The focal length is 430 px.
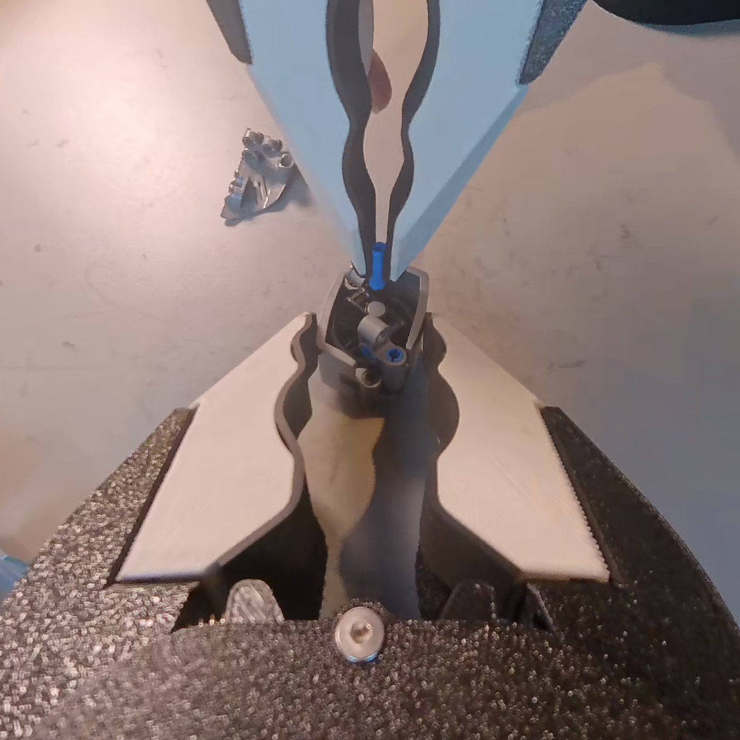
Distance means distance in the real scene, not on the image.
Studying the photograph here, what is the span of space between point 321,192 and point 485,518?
9.2 cm

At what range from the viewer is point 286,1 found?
0.276 feet

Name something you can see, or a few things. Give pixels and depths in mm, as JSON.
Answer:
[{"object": "light table", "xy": [56, 267], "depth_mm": 174}, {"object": "blue pin", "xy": [377, 266], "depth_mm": 134}]

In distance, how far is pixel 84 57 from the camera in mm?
208

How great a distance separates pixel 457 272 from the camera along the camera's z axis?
180 mm

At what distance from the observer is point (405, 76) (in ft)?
0.698

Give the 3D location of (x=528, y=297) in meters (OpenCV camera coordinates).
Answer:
(0.066, -0.031, 0.177)

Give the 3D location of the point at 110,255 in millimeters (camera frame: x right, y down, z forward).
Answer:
(-107, -48, 177)

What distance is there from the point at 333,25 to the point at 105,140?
0.525ft

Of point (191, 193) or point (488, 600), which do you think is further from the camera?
point (191, 193)

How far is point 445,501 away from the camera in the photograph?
74 millimetres

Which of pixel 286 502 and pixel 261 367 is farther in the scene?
pixel 261 367

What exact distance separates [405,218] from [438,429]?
5.7 centimetres

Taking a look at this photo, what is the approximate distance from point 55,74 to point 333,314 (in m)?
0.196

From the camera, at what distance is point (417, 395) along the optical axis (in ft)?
0.535

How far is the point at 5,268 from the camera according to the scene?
0.173 metres

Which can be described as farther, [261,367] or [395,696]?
[261,367]

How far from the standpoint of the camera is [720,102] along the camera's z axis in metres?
0.213
